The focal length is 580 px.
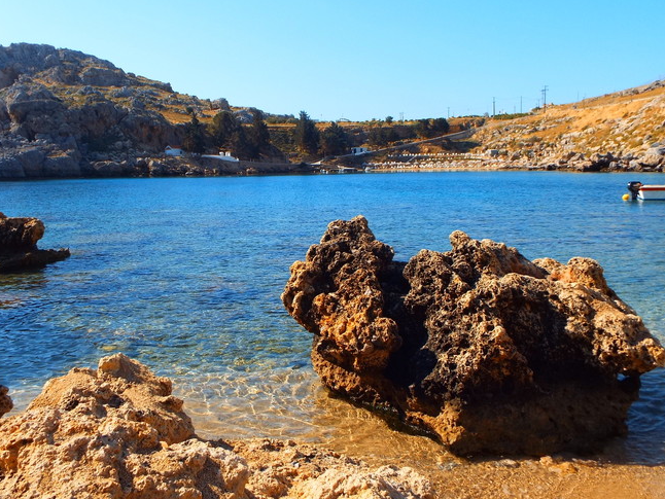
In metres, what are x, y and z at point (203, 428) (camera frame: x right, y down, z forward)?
(-1.62, 2.24, 7.18)

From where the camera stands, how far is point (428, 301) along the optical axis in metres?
8.01

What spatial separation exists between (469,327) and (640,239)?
1934cm

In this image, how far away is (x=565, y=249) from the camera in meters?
21.4

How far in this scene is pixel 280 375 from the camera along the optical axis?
9043mm

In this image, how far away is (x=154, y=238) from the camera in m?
26.6

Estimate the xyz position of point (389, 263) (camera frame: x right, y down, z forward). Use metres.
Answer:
(0.87, 0.22, 9.06)

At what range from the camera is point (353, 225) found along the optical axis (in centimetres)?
922

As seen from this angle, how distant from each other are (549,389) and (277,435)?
3260 mm

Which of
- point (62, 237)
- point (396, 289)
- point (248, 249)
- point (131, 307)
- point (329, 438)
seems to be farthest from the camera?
point (62, 237)

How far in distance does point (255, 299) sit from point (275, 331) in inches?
110

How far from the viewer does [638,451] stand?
21.4ft

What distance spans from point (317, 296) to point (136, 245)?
17794 mm

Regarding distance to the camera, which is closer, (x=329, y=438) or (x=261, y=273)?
(x=329, y=438)

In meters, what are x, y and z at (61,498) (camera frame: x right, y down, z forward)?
(-1.22, 1.12, 2.55)

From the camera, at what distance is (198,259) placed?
66.9 ft

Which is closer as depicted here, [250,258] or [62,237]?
[250,258]

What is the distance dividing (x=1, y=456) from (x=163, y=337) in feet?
27.1

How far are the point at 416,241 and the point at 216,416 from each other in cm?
1711

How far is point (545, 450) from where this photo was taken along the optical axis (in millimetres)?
6457

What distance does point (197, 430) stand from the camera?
7122 mm

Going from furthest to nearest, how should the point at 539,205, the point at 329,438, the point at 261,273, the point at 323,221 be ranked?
1. the point at 539,205
2. the point at 323,221
3. the point at 261,273
4. the point at 329,438
